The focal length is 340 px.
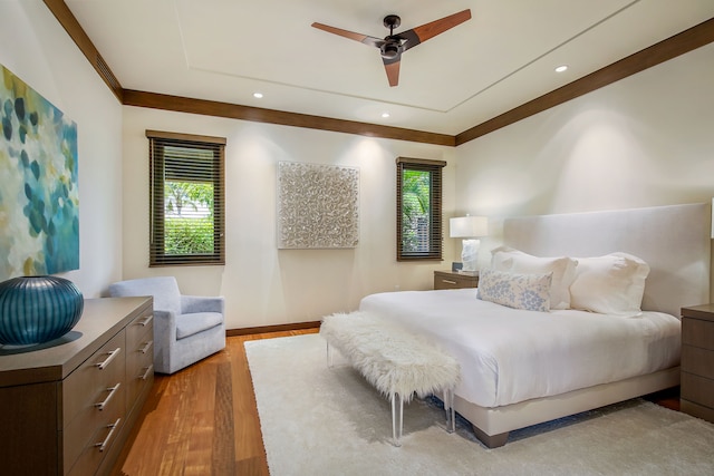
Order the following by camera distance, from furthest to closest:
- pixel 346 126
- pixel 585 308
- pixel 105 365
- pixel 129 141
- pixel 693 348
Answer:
1. pixel 346 126
2. pixel 129 141
3. pixel 585 308
4. pixel 693 348
5. pixel 105 365

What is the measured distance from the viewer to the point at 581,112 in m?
3.49

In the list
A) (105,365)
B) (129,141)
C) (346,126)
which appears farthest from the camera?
(346,126)

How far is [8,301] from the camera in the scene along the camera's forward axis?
1.29 meters

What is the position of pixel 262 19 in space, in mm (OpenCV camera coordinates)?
(-716, -1660, 2545)

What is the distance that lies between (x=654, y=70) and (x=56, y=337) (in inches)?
178

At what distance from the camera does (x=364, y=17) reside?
100 inches

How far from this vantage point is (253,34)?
2.73m

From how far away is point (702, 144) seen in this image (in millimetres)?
2635

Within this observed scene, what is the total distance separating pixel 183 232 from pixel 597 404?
419 centimetres

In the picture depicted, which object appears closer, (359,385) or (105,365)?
(105,365)

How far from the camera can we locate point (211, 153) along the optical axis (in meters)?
4.08

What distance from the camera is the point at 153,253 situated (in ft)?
12.5

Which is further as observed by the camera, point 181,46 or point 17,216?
point 181,46

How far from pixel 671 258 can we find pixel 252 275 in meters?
4.17

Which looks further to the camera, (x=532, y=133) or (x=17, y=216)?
(x=532, y=133)

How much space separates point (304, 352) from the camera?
3510 mm

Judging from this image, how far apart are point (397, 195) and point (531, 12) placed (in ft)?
9.30

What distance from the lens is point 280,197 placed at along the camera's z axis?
14.1ft

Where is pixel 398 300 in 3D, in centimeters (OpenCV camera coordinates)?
(38, 57, 307)

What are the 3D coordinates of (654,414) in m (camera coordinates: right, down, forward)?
(2.03, 1.20, 2.29)

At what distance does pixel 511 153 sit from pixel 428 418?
3.51 metres

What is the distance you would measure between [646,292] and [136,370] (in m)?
4.01
